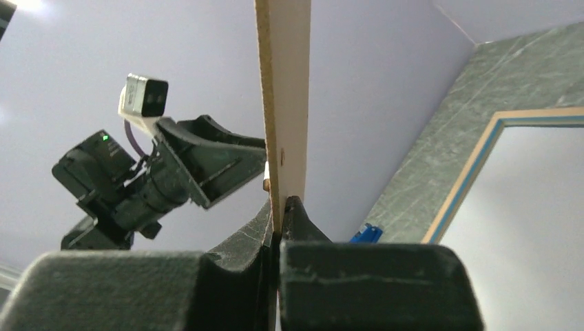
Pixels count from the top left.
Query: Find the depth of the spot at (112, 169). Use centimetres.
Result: ~33.5 cm.
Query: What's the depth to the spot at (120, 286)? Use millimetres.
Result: ~31 mm.
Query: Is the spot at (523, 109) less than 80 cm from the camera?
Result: Yes.
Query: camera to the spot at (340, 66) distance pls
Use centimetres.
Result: ~69.4 cm.
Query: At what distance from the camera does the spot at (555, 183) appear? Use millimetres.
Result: ~395 mm.
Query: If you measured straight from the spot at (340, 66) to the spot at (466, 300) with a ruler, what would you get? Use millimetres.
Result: ~710 mm.
